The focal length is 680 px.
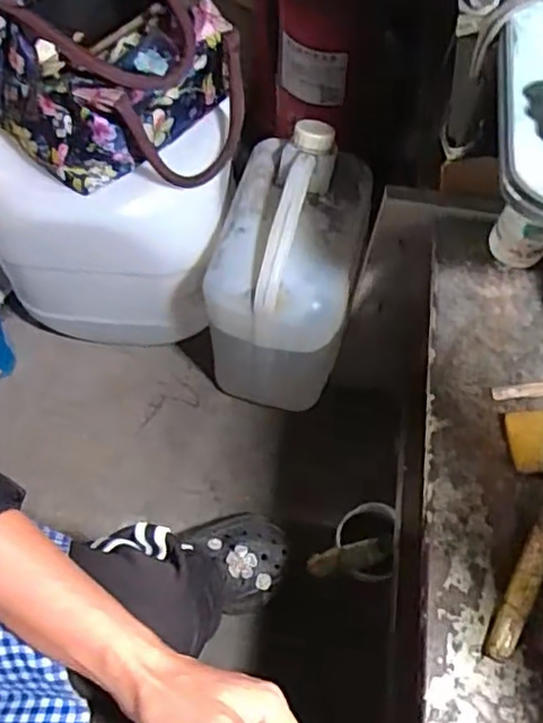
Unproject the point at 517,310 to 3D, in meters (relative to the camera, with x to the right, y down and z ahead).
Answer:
(0.210, -0.044, 0.583)

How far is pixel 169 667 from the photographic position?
13.95 inches

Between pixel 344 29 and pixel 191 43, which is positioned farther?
pixel 344 29

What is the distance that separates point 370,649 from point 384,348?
36.2 cm

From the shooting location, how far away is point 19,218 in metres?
0.717

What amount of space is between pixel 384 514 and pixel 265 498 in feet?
0.513

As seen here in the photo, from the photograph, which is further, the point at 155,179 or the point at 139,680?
the point at 155,179

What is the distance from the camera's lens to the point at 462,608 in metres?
0.486

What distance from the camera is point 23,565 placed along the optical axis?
1.188 ft

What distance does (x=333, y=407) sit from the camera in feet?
3.036

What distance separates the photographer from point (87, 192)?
27.31 inches

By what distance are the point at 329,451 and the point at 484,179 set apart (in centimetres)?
43.9

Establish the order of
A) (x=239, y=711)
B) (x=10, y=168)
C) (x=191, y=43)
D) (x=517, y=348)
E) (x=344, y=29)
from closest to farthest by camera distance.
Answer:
(x=239, y=711) < (x=517, y=348) < (x=191, y=43) < (x=10, y=168) < (x=344, y=29)

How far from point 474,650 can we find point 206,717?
22.7 centimetres

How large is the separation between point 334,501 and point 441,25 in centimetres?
57.6

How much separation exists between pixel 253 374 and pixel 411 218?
1.260 ft

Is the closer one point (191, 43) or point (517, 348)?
point (517, 348)

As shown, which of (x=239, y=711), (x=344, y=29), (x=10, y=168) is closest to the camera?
(x=239, y=711)

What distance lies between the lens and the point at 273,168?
0.762m

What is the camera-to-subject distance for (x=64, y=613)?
0.361 meters

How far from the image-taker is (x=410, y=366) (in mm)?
863

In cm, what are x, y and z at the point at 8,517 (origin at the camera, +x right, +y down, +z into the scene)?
(-14.5, 8.6, 37.7)

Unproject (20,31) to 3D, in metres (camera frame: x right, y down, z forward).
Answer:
(-0.220, -0.290, 0.611)
